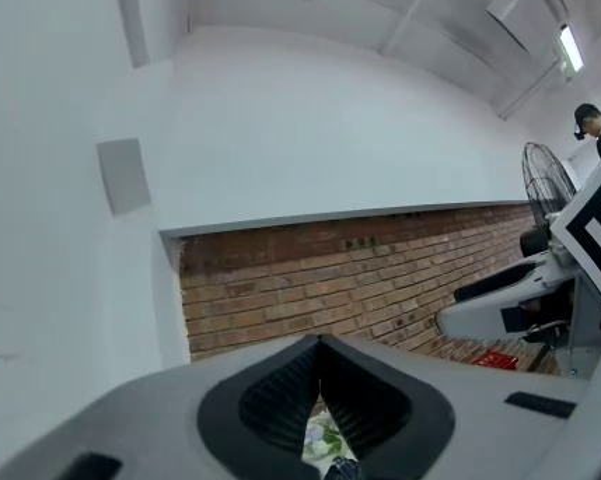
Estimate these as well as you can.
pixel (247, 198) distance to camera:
29.9 inches.
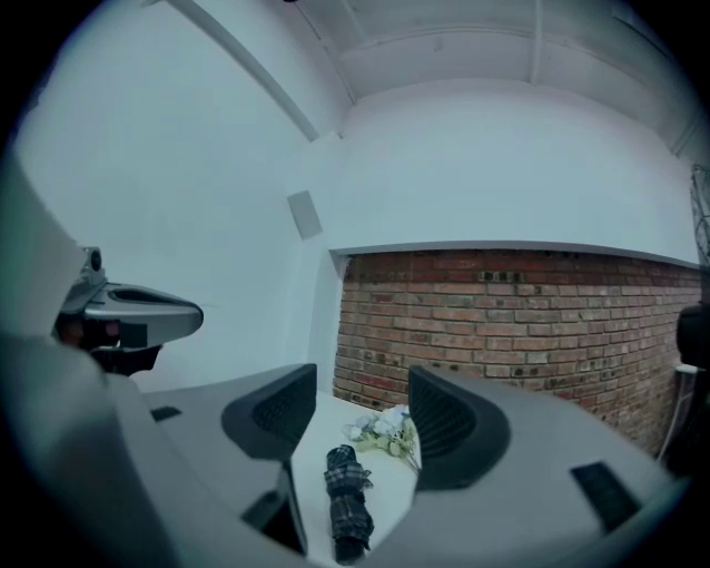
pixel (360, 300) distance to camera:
34.3 inches.
